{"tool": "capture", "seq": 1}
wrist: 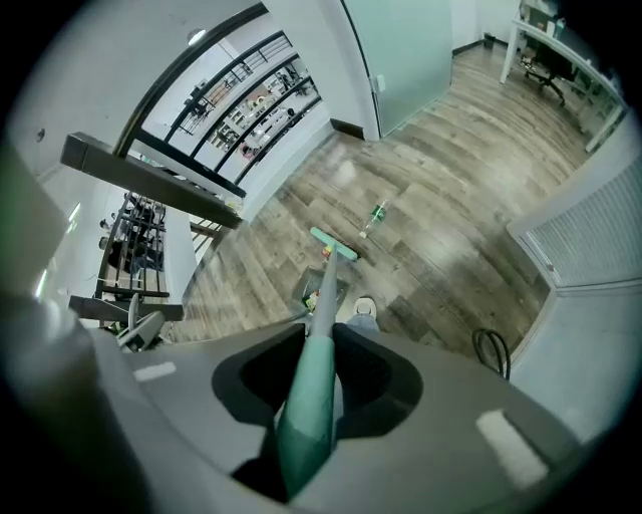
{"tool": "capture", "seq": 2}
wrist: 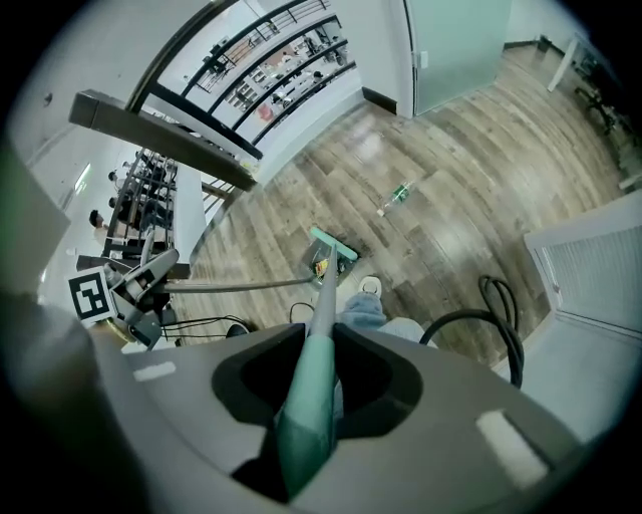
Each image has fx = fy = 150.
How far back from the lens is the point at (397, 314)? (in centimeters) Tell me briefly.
Estimated at 61.7cm.
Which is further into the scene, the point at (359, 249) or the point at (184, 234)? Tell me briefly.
My answer is the point at (184, 234).
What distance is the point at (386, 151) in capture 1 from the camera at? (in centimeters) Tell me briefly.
About 76.9cm from the camera.
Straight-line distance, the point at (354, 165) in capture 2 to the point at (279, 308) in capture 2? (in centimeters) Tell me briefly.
approx 94.2cm
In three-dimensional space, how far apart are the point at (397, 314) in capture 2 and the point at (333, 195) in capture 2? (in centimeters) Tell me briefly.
68.1cm or so.
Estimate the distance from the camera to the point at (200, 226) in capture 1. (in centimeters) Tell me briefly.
It's 279.9cm away.
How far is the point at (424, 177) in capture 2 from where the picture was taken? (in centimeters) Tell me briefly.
I'd say 60.7cm.
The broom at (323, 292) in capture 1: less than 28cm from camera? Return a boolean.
true
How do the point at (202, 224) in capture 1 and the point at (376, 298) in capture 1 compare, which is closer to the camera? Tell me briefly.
The point at (376, 298) in capture 1, it seems.
